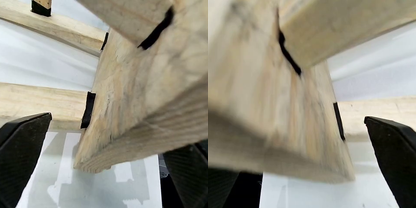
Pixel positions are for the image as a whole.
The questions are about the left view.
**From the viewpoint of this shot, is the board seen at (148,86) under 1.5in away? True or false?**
false

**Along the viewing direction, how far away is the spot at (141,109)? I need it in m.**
Looks like 0.051m.

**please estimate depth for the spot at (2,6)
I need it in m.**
Somewhere near 0.199m.

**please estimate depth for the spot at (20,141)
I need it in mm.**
The camera is 64mm from the spot at (20,141).

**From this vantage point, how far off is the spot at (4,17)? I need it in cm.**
About 20.8cm from the camera.

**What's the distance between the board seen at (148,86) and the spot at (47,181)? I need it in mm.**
Roughly 114mm.

